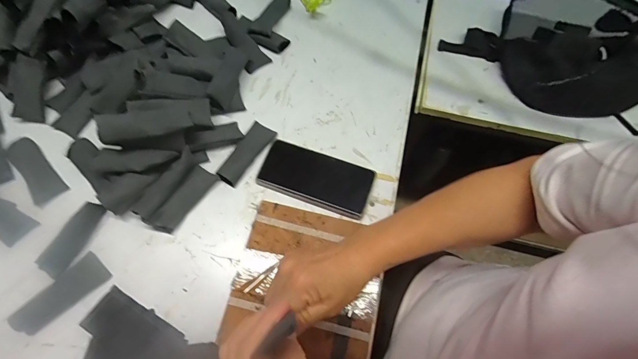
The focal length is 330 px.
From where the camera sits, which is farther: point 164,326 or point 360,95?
point 360,95

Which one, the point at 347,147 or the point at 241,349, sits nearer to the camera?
the point at 241,349

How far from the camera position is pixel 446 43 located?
1.887ft

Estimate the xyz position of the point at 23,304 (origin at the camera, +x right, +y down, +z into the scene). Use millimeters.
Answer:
(-355, 151, 398)

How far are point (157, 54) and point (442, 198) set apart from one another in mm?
486

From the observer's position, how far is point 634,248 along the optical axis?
0.199 m

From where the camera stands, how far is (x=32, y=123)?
1.643ft

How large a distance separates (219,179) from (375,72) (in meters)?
0.304

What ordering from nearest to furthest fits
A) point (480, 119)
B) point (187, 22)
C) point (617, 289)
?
1. point (617, 289)
2. point (480, 119)
3. point (187, 22)

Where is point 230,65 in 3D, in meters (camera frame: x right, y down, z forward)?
(-0.138, -0.178, 0.518)

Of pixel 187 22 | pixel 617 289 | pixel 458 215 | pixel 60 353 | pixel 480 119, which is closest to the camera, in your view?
pixel 617 289

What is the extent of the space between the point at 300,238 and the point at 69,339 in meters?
0.298

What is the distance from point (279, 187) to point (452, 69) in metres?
0.359

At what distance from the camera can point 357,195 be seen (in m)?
0.471

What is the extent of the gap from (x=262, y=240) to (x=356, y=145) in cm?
19.9

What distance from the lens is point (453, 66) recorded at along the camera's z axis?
56.2cm

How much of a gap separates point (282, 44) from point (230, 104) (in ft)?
0.480

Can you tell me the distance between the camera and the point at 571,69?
0.494 m

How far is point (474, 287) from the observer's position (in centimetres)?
36.5

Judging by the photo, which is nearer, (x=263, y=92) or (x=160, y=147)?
(x=160, y=147)

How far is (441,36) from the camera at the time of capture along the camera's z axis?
58.0cm

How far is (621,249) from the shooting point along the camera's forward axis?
0.206m

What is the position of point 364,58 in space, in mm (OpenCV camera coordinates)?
(79, -208, 571)
